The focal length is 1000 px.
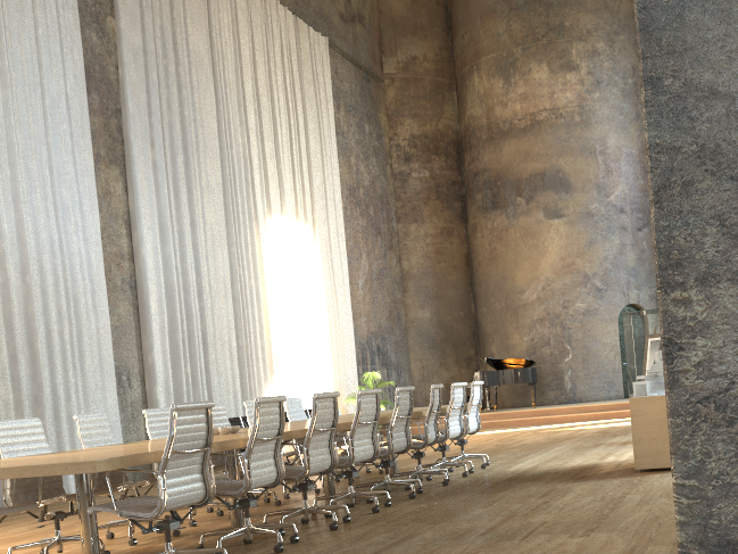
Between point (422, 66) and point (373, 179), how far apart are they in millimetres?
3827

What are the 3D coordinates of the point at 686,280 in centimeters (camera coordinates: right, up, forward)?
(89, -1, 277)

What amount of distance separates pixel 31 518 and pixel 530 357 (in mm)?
15631

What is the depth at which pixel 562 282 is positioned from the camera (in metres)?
24.0

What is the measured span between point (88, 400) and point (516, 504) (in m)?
7.25

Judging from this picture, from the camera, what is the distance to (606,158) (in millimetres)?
24334

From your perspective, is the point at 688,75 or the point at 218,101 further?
the point at 218,101

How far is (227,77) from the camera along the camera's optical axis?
59.5ft

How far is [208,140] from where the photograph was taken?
17.1 meters

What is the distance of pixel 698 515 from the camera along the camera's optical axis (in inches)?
106

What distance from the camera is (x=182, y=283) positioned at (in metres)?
15.8

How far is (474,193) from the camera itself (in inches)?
1024

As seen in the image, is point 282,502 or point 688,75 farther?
point 282,502

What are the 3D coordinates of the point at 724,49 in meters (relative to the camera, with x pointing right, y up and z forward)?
(0.97, 0.62, 2.79)

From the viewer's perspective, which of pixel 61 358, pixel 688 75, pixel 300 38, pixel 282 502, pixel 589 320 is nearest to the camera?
pixel 688 75

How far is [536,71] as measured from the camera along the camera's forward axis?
81.0ft

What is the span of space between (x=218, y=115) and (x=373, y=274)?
7304 millimetres

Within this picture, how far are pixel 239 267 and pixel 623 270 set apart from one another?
1067 cm

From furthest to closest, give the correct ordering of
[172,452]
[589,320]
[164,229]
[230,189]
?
[589,320] → [230,189] → [164,229] → [172,452]

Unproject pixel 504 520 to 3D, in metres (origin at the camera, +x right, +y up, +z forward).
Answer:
(0.95, -1.71, 6.87)

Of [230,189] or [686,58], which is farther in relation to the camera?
[230,189]

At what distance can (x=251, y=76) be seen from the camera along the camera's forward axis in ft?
62.1

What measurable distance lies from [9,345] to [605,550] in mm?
8691
